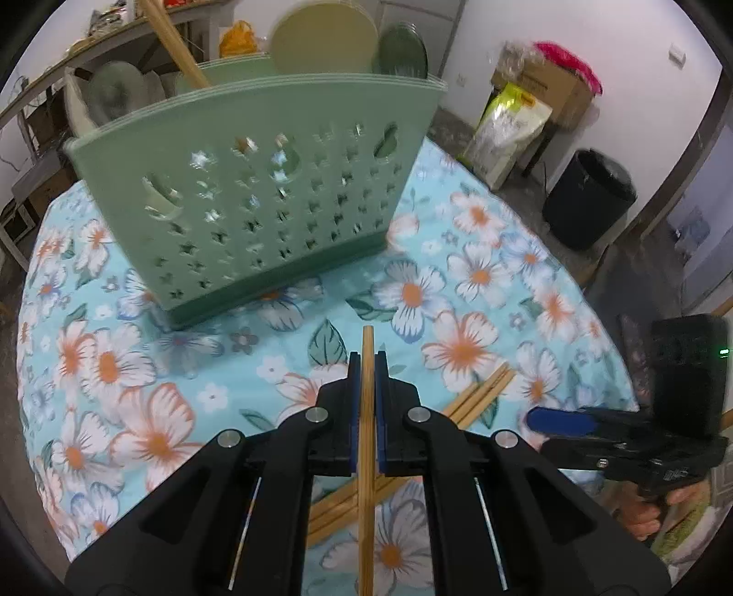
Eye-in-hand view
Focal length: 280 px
Q1. Is point 440,95 in excess of 6 cm from the lens?
A1. Yes

Q2. Need to know the nearer one: point 500,294 or point 225,122.
A2. Point 225,122 is closer to the camera.

Q3. Which one is less deep in the scene, point 499,419 or point 184,113?
A3. point 184,113

Q4. Can you tell if point 500,401 is closer to the camera than point 225,145?
A4. No

Q5. Please give distance of point 499,419 from point 225,145.
A5. About 22.1 cm.

